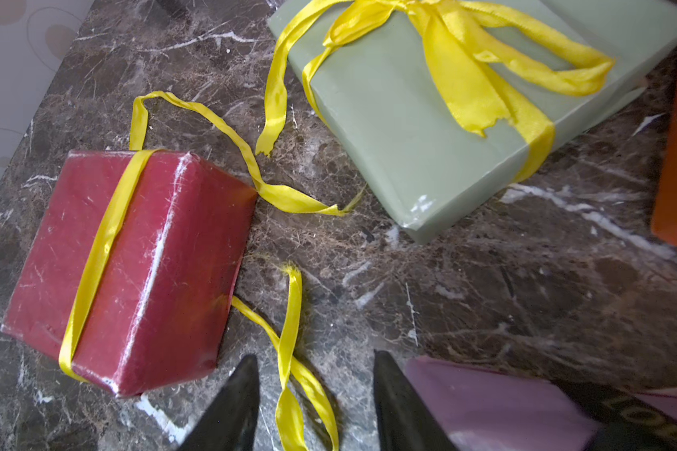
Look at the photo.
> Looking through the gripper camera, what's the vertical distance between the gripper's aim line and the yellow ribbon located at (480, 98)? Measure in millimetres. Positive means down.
-77
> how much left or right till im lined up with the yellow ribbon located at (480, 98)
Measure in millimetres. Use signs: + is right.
71
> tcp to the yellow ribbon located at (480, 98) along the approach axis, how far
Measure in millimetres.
63
